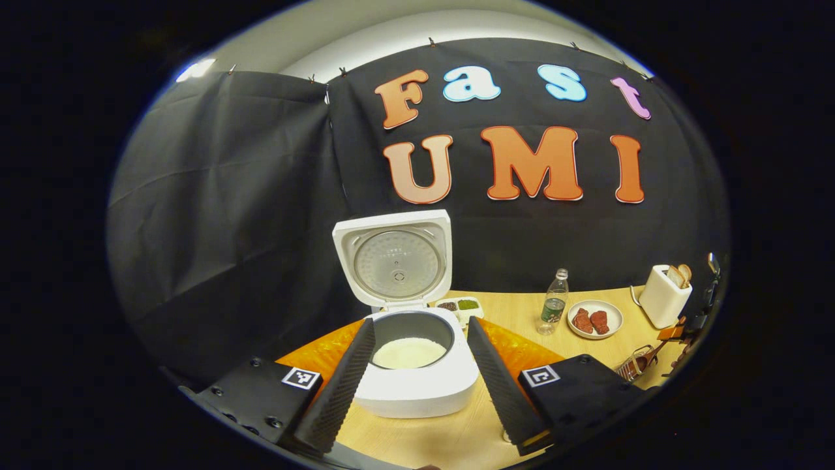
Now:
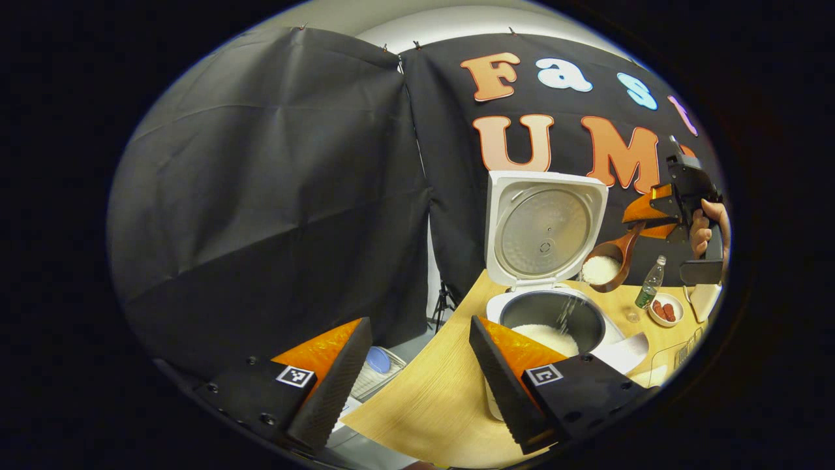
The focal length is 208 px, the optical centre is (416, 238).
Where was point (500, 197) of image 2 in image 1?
[342, 244]
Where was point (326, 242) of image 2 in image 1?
[261, 274]
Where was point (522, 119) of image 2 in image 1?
[423, 142]
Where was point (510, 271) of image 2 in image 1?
[377, 296]
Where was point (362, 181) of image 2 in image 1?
[285, 220]
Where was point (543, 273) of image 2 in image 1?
[409, 296]
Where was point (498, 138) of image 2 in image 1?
[404, 164]
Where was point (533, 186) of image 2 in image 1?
[368, 231]
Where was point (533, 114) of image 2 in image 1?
[433, 136]
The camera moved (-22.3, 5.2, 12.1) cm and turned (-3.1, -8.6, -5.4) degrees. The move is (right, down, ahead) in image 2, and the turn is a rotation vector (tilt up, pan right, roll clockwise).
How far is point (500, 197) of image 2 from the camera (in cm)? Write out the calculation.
Same point in image 1: (342, 244)
Lens distortion: too large to triangulate
Estimated depth ~ 30.7 cm
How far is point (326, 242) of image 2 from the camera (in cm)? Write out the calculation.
Same point in image 1: (261, 274)
Lens distortion: too large to triangulate
Estimated depth ~ 57.2 cm
